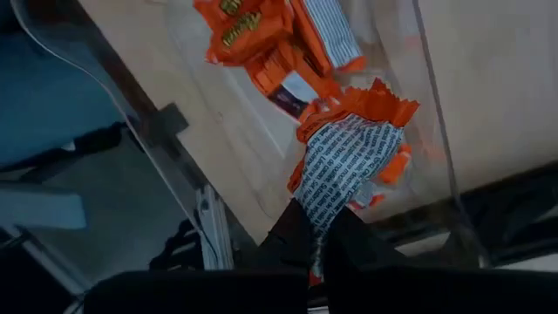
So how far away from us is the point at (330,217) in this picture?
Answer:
Around 8 cm.
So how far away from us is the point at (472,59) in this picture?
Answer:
Around 20 cm.
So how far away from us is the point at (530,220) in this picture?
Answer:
Around 22 cm.
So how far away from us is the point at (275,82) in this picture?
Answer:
Around 21 cm.
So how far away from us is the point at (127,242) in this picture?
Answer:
Around 131 cm.
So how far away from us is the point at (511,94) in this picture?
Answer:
Around 21 cm.
